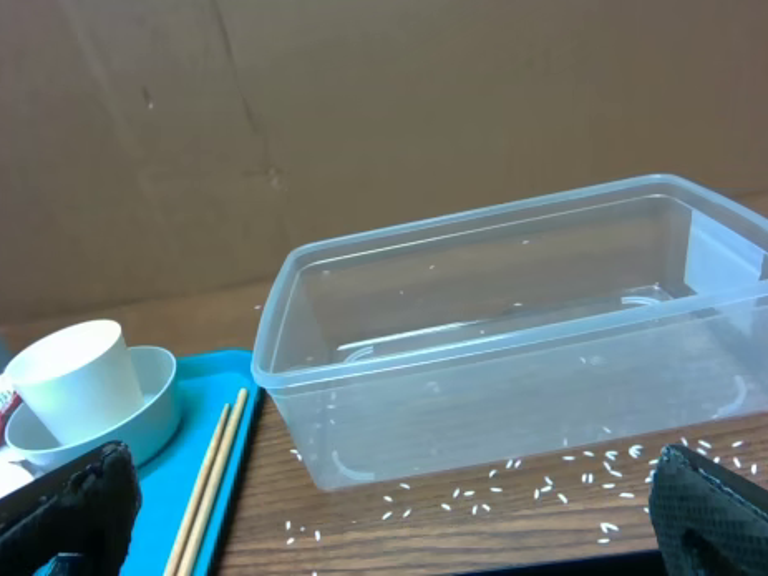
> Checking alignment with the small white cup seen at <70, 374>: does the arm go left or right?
Left
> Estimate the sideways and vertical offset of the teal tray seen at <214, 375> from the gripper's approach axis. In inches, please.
6.3 in left and 8.2 in down
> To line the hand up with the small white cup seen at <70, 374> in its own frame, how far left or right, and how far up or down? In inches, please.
8.4 in left and 5.3 in down
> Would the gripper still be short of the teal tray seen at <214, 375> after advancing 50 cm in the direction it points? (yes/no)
No
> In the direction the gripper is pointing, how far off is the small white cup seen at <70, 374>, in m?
~0.220 m
